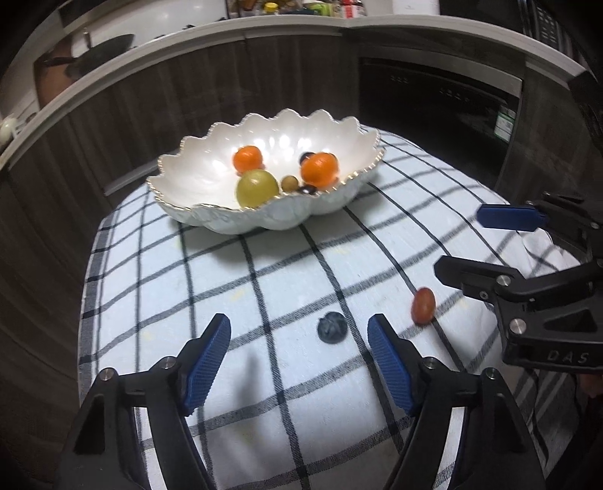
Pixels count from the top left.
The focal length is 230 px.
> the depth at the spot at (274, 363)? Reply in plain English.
Looking through the camera, the spot at (274, 363) is about 5.8 in away.
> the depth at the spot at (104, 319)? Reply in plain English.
Looking through the camera, the spot at (104, 319) is about 6.8 in away.
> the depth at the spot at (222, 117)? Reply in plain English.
Looking through the camera, the spot at (222, 117) is about 24.4 in away.
